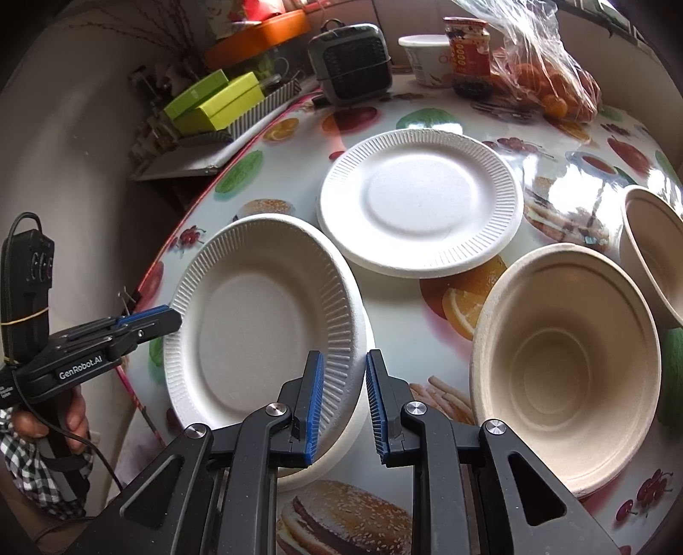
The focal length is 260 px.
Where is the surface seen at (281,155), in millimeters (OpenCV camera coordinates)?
(-82, -186, 321)

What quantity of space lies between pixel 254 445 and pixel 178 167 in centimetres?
68.2

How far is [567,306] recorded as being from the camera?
0.378 feet

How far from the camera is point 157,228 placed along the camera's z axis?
91.7 centimetres

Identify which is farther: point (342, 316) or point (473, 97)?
point (473, 97)

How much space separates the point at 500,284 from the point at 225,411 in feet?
0.614

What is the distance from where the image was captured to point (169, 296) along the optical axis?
0.263 metres

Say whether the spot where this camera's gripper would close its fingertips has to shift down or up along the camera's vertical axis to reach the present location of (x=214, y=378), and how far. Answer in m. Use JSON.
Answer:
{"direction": "down", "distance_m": 0.028}

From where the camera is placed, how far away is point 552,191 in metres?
0.172

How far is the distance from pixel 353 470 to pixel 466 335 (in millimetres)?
108

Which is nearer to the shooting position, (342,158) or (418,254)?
(418,254)

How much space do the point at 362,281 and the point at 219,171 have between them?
1.371 ft

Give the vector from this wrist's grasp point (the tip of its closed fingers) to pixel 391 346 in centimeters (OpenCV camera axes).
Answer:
(3.1, -0.1, 3.2)

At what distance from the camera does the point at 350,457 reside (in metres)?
0.135

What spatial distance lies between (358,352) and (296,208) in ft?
0.593

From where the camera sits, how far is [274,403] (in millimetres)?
82

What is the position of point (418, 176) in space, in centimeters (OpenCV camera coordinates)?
(7.0, -10.3, 21.4)

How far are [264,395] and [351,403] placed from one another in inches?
2.48

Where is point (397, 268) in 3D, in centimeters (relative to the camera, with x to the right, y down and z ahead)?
(3.7, -1.5, 17.0)

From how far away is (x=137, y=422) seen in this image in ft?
0.646

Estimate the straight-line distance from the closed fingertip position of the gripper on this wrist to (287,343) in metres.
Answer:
0.040

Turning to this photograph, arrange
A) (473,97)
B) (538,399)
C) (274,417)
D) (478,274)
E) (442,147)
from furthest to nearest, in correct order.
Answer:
1. (473,97)
2. (442,147)
3. (478,274)
4. (538,399)
5. (274,417)

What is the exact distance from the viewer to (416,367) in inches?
5.92

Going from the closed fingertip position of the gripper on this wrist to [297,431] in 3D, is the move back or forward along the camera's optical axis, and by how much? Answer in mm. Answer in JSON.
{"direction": "back", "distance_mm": 57}

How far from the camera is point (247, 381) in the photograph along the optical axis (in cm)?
15.6

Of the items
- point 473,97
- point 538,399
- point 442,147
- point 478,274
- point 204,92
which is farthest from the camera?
point 204,92

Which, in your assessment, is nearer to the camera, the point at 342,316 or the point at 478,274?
the point at 342,316
